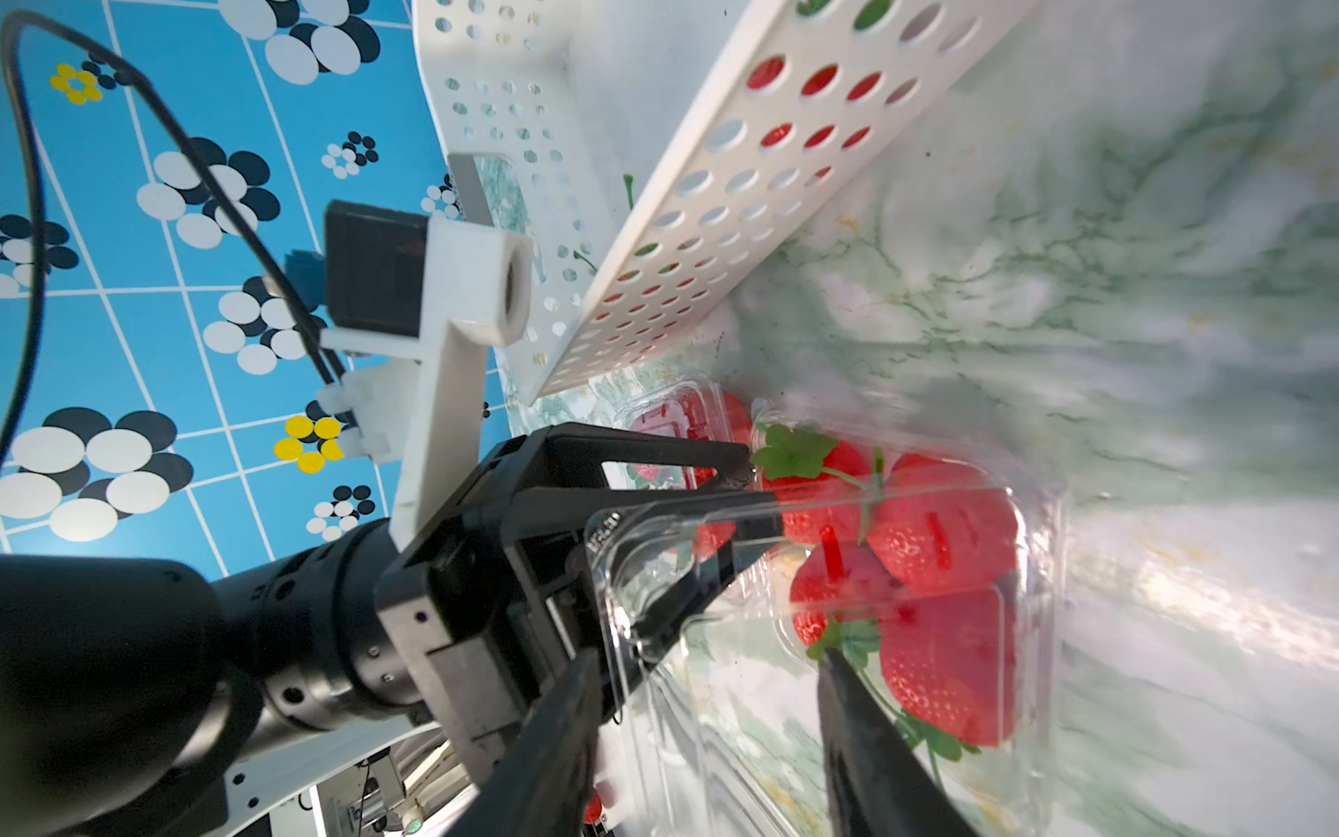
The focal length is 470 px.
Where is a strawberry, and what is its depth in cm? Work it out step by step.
Pixel: (946, 530)
Edge pixels: (932, 590), (960, 463)
Size in the image = sqrt((960 - 932)**2 + (590 - 463)**2) = 130 px
Physical size ~ 3.5 cm
Depth = focal length * physical size / size in the image = 470 * 3.5 / 130 = 12.7 cm
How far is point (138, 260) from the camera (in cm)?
50.1
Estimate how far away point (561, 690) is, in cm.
8.5
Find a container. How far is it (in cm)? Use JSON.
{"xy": [909, 568], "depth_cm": 12.9}
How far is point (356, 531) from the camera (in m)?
0.153
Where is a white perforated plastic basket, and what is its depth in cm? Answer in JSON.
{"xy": [560, 85], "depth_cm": 28.4}
